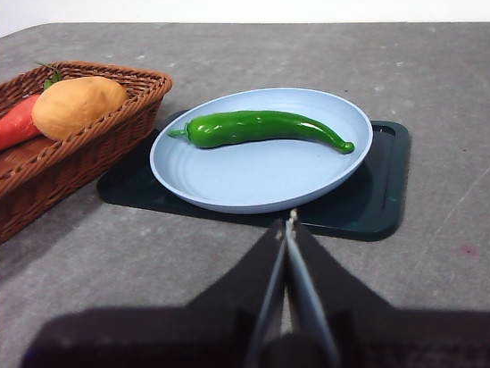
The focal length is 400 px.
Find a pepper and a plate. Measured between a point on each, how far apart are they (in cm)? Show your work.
Pepper: pixel (262, 127), depth ≈ 38.9 cm
Plate: pixel (262, 175), depth ≈ 35.5 cm
Gap in the image plane ≈ 4.5 cm
Depth gap = 38.9 − 35.5 = 3.4 cm
Straight-line distance = √(gap in the image plane² + depth gap²) = √(4.5² + 3.4²) = 5.6 cm
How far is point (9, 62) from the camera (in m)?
0.708
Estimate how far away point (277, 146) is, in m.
0.394
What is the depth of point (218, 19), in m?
0.794
